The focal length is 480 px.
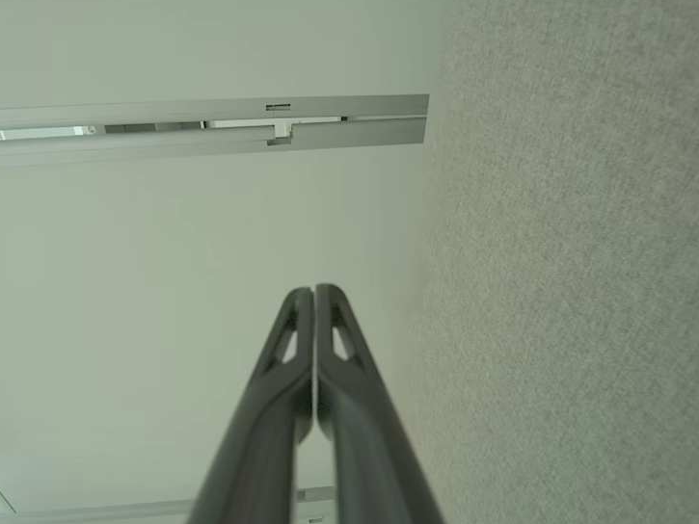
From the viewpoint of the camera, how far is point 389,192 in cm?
78.9

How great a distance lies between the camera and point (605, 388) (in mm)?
192

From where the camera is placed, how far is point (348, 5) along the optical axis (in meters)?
0.621

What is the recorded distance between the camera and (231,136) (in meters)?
0.696

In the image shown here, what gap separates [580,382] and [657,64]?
0.404ft

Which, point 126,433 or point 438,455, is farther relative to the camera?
point 126,433

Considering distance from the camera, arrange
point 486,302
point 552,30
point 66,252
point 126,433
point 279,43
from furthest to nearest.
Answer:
point 126,433 → point 66,252 → point 279,43 → point 486,302 → point 552,30

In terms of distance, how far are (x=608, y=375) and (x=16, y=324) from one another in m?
0.966

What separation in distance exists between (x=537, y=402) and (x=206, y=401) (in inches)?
35.57

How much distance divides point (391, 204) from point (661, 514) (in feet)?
2.162

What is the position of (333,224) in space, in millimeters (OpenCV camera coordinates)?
(-28, -62, 809)

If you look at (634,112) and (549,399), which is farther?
(549,399)

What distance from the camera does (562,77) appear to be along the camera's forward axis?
207 mm

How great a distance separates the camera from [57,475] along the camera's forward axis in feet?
3.613

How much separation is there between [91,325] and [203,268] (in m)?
0.257

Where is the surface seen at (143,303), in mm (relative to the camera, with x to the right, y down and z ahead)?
(-381, 79, 844)

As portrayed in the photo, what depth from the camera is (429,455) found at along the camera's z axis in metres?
0.405

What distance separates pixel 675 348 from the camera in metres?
0.161

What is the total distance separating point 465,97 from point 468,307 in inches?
5.26

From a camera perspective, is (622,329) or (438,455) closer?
(622,329)

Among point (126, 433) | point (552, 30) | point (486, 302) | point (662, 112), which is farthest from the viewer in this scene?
point (126, 433)

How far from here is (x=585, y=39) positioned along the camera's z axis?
7.55 inches

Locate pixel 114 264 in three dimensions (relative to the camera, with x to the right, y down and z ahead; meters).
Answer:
(-0.409, 0.005, 0.789)
